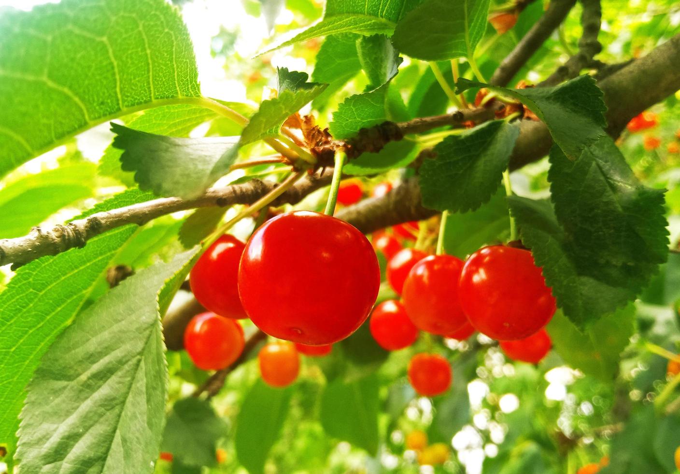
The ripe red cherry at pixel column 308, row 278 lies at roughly 10.7 centimeters from the camera.
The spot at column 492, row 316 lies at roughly 12.9 centimeters from the camera.
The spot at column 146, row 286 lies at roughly 12.0 centimeters from the camera.
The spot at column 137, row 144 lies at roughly 9.9 centimeters from the camera.
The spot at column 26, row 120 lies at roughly 9.2 centimeters from the camera.
